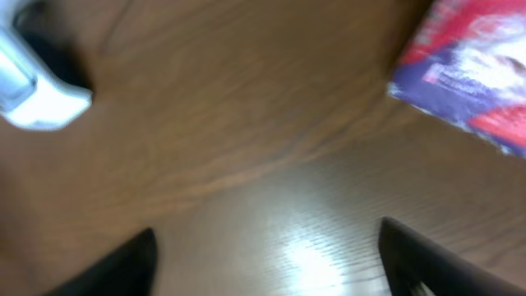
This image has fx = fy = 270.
(1) Going by the picture from the wrist, should the gripper shift up or shift down to point at the snack bag at column 459, row 77?
A: down
B: up
Solution: B
(2) Work out how far left or right the snack bag at column 459, row 77 is from the claw.
A: 0.16 m to the right
B: 0.16 m to the left
Solution: A
(3) Forward gap along the gripper's axis between gripper tips and the snack bag at column 459, row 77?
A: 0.59 m
B: 0.29 m
C: 0.07 m
D: 0.15 m
Solution: D
